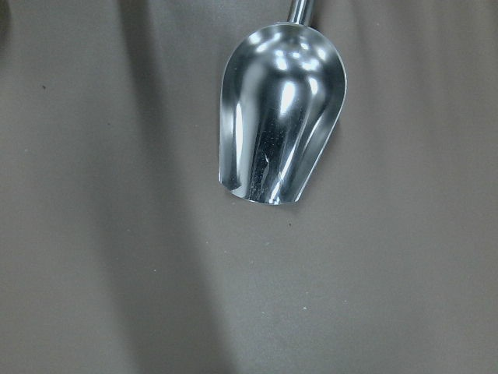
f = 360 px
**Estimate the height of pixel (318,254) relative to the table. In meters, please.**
It's 0.000 meters up.

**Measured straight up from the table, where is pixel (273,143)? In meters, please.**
It's 0.023 meters up.

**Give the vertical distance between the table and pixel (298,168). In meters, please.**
Its height is 0.019 meters.

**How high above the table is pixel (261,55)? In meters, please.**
Its height is 0.035 meters.

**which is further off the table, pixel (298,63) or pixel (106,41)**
It's pixel (298,63).

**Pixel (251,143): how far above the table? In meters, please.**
It's 0.022 meters up.

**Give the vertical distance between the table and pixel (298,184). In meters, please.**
It's 0.017 meters up.

